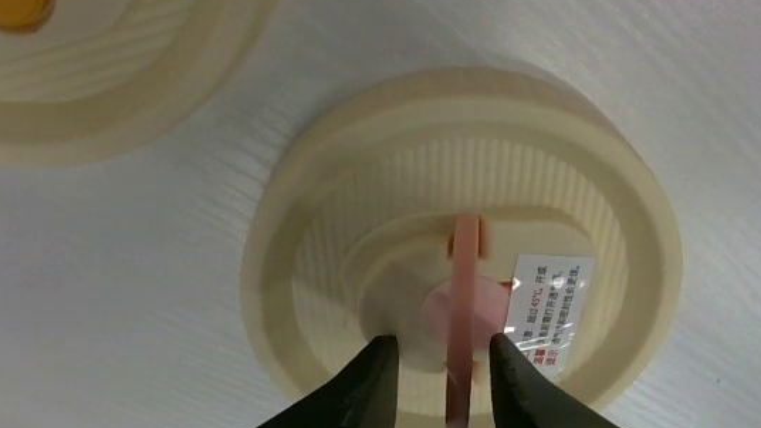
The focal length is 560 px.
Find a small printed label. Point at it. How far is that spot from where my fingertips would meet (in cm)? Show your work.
Where the fingertips would meet: pixel (439, 348), depth ~ 14.9 cm
Small printed label: pixel (555, 307), depth ~ 14.6 cm
Forward = object depth - fingertip depth = 14.6 - 14.9 = -0.3 cm
Right of the fingertips ~ 3.1 cm
Down from the fingertips ~ -1.1 cm
Straight-line distance = sqrt(forward**2 + right**2 + down**2) = sqrt((-0.3)**2 + 3.1**2 + (-1.1)**2) = 3.3 cm
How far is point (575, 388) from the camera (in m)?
0.168
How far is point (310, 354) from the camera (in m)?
0.156
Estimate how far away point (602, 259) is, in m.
0.144
